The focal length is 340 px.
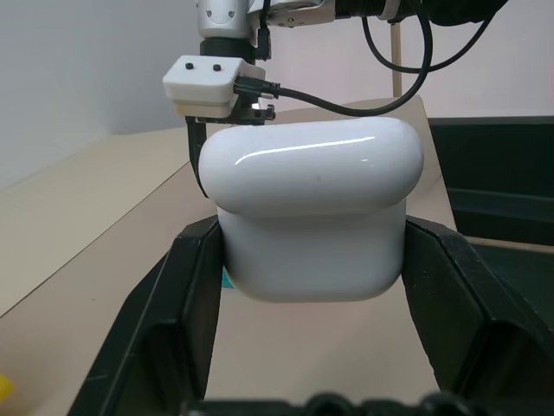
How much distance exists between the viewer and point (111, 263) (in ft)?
1.087

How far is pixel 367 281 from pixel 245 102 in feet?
0.657

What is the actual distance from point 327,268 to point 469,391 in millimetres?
39

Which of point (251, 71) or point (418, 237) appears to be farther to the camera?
point (251, 71)

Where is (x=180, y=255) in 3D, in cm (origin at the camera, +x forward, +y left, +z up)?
(7.3, 2.1, -1.0)

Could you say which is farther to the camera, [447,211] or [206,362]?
[447,211]

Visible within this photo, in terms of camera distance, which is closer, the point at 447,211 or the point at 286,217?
the point at 286,217

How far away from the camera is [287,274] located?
9.0 centimetres

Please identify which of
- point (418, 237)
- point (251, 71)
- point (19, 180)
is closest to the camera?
point (418, 237)

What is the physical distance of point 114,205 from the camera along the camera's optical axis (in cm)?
45.2

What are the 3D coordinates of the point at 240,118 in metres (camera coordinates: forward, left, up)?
(0.266, 0.029, 0.072)

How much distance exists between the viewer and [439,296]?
0.071 m

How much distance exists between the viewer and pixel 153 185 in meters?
0.490

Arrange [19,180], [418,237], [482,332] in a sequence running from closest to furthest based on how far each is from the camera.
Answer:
1. [482,332]
2. [418,237]
3. [19,180]

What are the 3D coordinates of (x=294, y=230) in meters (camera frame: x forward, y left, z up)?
(0.086, -0.004, -0.005)

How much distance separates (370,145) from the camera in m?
0.072

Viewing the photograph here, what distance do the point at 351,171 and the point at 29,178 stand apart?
2.550 feet

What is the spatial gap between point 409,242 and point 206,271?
52 mm

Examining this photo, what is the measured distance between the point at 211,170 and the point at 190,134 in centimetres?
23.2

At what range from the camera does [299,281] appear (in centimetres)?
9.0

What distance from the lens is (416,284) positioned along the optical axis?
8.3cm

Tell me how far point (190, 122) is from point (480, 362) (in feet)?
0.867

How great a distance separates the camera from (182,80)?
0.707 feet
